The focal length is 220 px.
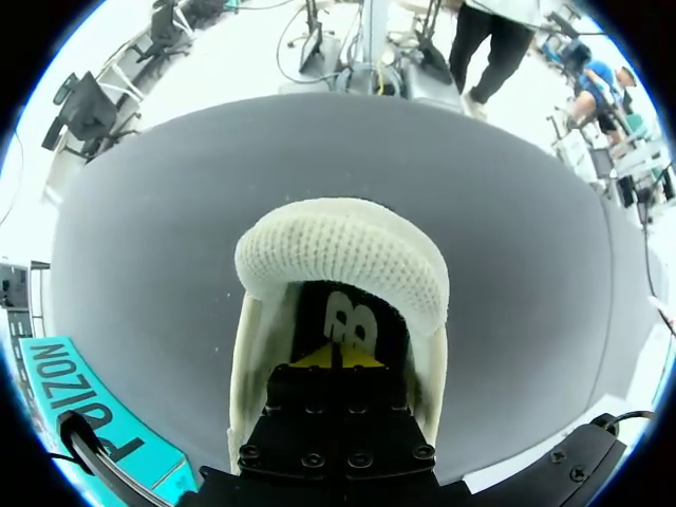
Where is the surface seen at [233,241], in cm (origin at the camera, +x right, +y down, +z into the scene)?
(-8.1, -1.4, 15.7)

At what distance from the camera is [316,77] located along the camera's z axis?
66.0 cm

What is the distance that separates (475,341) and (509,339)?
0.038 meters

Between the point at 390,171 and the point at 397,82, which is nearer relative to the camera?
the point at 390,171

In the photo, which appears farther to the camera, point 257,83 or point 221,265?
point 257,83

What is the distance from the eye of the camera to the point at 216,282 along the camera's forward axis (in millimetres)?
154

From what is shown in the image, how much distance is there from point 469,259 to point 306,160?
0.481 ft

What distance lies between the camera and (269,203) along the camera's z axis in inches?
6.25

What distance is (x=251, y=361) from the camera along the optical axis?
0.080m

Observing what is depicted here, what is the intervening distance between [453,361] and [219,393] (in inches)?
7.51

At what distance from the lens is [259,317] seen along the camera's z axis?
0.080m

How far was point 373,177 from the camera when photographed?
158 mm

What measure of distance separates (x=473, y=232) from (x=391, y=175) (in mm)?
78

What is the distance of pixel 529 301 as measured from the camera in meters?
0.141

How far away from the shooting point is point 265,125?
16.9 cm

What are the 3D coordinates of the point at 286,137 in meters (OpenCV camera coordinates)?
(-0.045, -0.103, 0.165)

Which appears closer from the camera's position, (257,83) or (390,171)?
(390,171)
